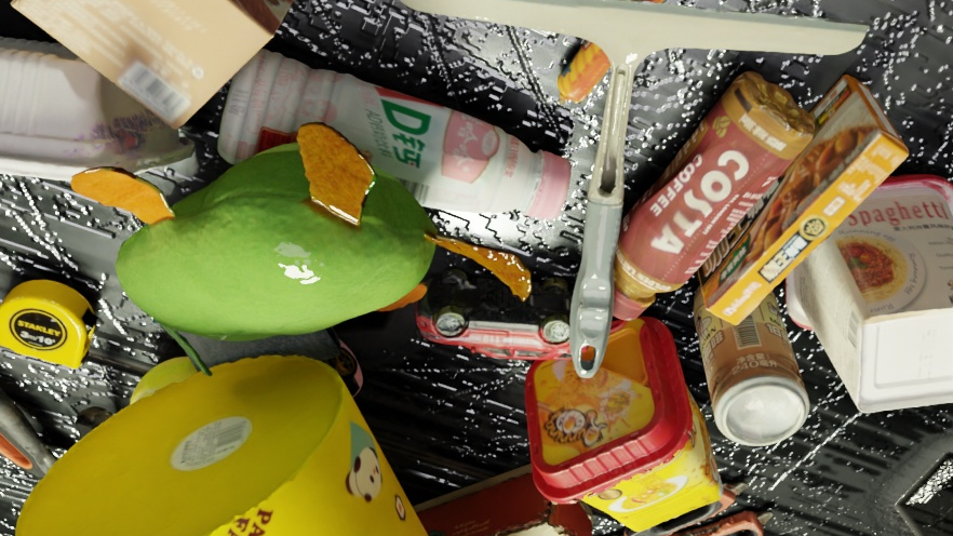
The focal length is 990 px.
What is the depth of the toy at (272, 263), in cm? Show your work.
Opposite edges: (71, 182), (529, 292)
Actual size ≈ 25.1 cm
Size in pixels = sqrt((529 - 71)^2 + (292 - 182)^2) = 471 px
Distance = focal length * actual size / size in pixels = 990 * 25.1 / 471 = 52.8 cm
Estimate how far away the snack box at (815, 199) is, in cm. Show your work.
Opposite edges: (883, 111), (704, 308)
Actual size ≈ 16.3 cm
Size in pixels = sqrt((883 - 704)^2 + (308 - 111)^2) = 266 px
Distance = focal length * actual size / size in pixels = 990 * 16.3 / 266 = 60.7 cm
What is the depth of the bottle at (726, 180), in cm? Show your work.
Opposite edges: (792, 97), (614, 313)
Actual size ≈ 17.4 cm
Size in pixels = sqrt((792 - 614)^2 + (313 - 97)^2) = 280 px
Distance = focal length * actual size / size in pixels = 990 * 17.4 / 280 = 61.5 cm
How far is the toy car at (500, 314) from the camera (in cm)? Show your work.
Opposite edges: (415, 307), (569, 322)
Actual size ≈ 10.2 cm
Size in pixels = sqrt((569 - 415)^2 + (322 - 307)^2) = 155 px
Distance = focal length * actual size / size in pixels = 990 * 10.2 / 155 = 65.1 cm
